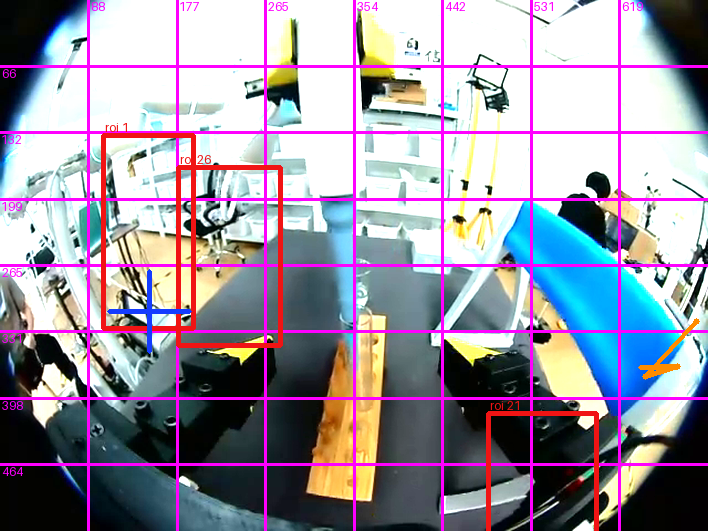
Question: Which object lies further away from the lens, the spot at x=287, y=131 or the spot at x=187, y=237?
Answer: The spot at x=187, y=237 is further away.

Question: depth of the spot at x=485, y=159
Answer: Estimated at 1.93 m.

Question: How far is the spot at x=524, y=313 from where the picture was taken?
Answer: Approximately 1.48 m.

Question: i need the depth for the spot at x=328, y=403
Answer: About 0.25 m from the camera.

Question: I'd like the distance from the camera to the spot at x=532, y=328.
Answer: 1.32 m, roughly.

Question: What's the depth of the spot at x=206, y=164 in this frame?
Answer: The camera is 2.02 m from the spot at x=206, y=164.

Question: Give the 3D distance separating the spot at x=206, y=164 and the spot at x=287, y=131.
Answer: I get 1.14 m.

